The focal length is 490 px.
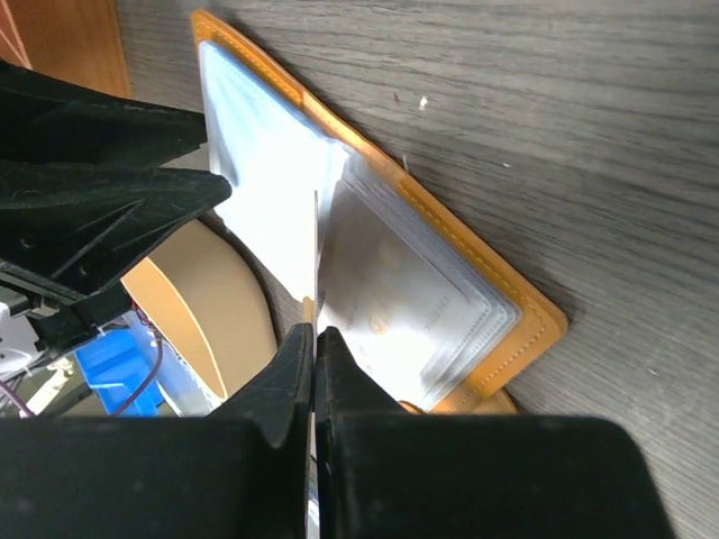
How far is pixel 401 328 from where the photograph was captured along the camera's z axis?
16.6 cm

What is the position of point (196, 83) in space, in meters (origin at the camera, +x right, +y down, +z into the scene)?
(-0.073, -0.083, 0.211)

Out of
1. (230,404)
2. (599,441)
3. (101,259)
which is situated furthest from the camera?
(101,259)

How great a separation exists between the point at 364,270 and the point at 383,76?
64mm

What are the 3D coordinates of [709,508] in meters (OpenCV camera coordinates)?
(0.081, 0.056, 0.117)

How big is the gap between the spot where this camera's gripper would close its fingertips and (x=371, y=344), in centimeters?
4.2

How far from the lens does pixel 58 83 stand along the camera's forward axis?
0.595ft

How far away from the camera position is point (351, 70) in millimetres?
135

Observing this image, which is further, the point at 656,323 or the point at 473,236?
the point at 473,236

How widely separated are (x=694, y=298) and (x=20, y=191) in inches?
7.26

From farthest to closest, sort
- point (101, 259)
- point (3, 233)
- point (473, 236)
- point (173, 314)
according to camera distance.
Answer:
point (173, 314) → point (101, 259) → point (3, 233) → point (473, 236)

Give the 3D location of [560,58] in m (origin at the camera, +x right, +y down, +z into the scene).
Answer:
(0.037, -0.039, 0.093)

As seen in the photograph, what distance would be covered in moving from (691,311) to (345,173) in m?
0.094

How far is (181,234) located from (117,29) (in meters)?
0.112

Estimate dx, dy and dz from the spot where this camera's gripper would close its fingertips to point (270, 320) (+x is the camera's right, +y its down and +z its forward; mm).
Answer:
(-37, 9, 127)

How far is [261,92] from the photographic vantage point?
0.517 ft

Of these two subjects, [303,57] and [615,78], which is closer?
[615,78]

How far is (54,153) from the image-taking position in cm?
19.2

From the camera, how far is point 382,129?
137mm

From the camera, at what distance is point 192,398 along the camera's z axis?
0.715 metres

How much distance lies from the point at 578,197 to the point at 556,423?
0.263ft

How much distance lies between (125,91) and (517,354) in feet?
0.867

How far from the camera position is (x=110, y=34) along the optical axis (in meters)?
0.245

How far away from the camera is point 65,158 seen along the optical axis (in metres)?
0.196

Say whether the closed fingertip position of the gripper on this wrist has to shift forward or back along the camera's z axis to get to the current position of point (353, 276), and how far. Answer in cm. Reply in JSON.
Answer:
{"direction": "forward", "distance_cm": 2.4}

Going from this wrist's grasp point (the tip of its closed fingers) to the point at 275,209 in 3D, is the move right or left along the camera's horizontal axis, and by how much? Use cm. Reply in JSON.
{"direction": "left", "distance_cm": 1.9}

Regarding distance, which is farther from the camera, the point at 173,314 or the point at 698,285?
the point at 173,314
